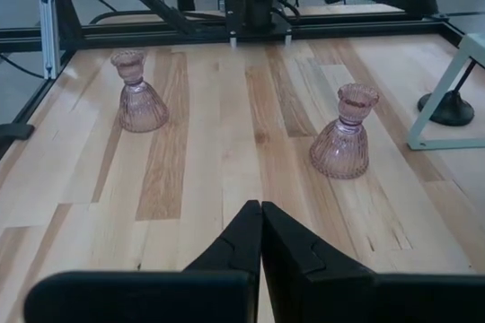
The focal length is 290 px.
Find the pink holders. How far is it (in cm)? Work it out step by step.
Pixel: (345, 134)
Edge pixels: (335, 177), (351, 83)
Apparent size = √((351 - 335)² + (177 - 83)²) = 95 px
Physical size ≈ 10.2 cm
Distance = focal length · physical size / apparent size = 290 · 10.2 / 95 = 31.1 cm
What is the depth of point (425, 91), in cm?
44.1
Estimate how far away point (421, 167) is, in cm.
33.6
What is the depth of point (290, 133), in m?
0.383
